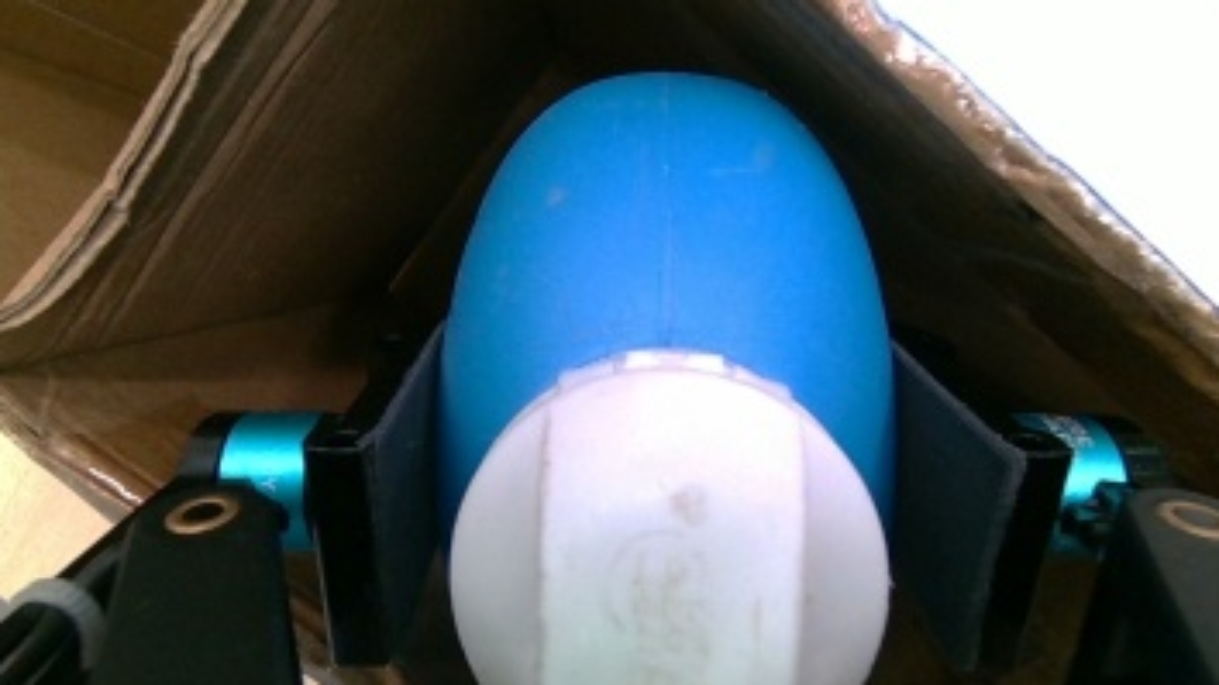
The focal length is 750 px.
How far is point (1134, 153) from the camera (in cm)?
22.5
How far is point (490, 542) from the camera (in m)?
0.07
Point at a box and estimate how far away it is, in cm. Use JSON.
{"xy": [187, 132], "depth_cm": 8.4}
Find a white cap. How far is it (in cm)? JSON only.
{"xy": [669, 569], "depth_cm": 5.7}
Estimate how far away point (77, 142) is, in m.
0.16
